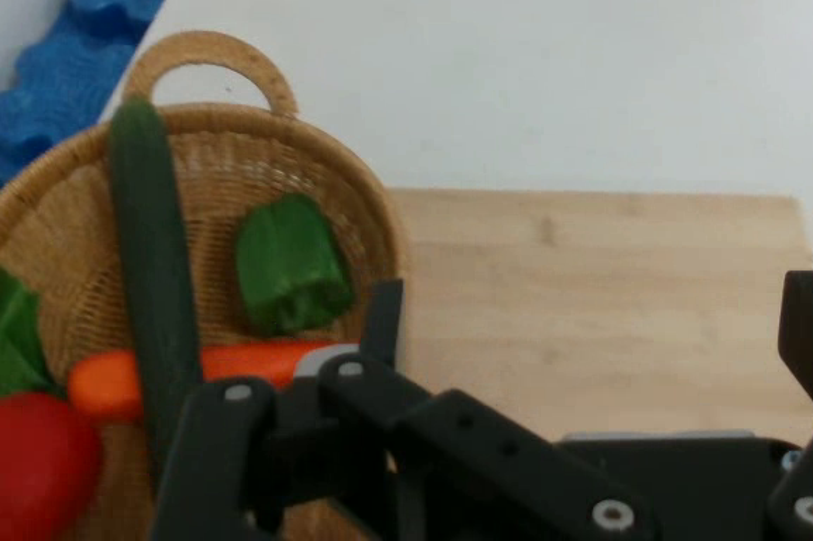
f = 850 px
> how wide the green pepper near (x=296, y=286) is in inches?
2.5 inches
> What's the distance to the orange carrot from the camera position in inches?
19.6 inches
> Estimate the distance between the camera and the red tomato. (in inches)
18.0 inches
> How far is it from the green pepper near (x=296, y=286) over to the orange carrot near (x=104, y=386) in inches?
4.8 inches
